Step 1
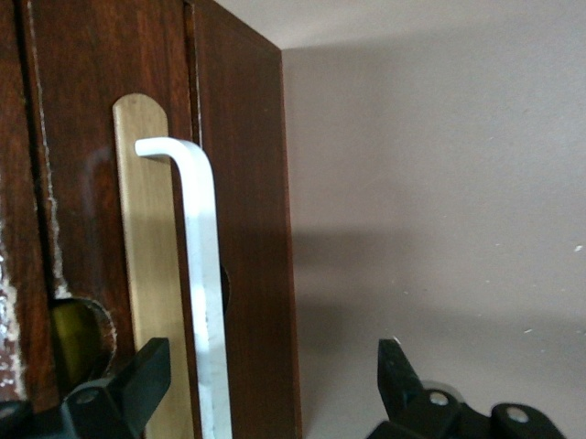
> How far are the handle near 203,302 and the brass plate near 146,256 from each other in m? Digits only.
0.031
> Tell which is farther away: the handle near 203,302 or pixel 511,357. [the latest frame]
pixel 511,357
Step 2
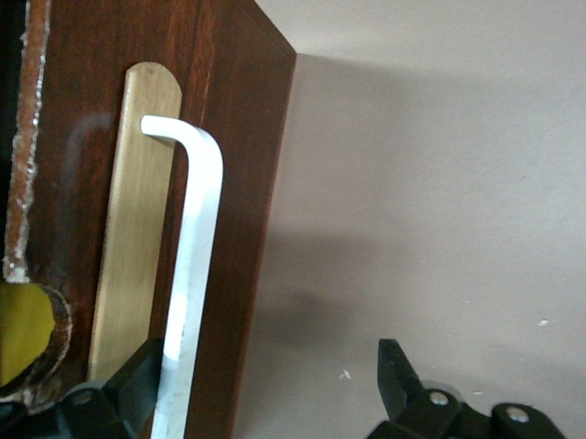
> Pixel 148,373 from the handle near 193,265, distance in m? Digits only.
0.045
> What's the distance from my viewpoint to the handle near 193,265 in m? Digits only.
0.125
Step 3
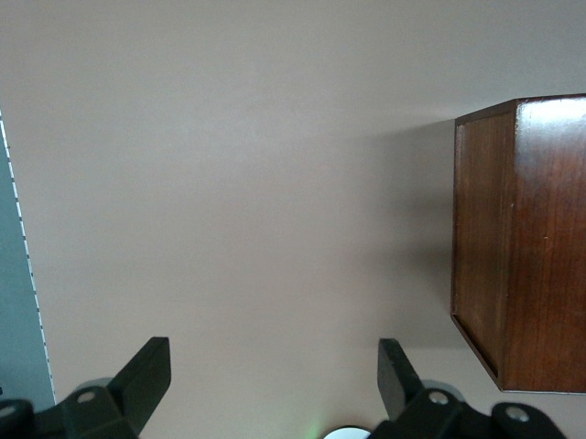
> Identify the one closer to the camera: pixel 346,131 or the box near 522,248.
box near 522,248
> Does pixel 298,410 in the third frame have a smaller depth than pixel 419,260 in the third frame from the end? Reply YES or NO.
NO
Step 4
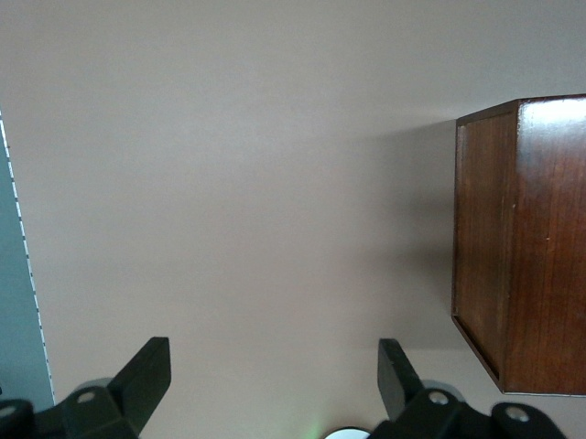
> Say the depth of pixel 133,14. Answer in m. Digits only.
0.605
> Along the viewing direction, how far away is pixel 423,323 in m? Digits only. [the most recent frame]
0.639
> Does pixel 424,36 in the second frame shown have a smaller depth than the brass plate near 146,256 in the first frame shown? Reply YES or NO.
NO
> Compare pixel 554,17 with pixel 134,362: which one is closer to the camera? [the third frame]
pixel 134,362
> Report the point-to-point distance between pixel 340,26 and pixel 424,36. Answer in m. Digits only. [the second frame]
0.062
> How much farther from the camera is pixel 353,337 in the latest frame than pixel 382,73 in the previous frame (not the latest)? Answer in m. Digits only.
0.088
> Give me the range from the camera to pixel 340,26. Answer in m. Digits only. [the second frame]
0.262
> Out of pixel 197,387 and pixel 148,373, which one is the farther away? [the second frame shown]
pixel 197,387
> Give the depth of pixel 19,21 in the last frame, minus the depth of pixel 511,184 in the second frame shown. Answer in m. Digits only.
0.411
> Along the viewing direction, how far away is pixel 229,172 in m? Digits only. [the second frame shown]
0.209
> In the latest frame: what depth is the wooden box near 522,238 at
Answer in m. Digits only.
0.390
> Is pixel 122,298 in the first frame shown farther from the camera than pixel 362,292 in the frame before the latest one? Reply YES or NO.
NO
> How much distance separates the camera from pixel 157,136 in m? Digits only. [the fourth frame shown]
0.640
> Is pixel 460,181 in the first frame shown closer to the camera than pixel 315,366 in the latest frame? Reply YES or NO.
YES
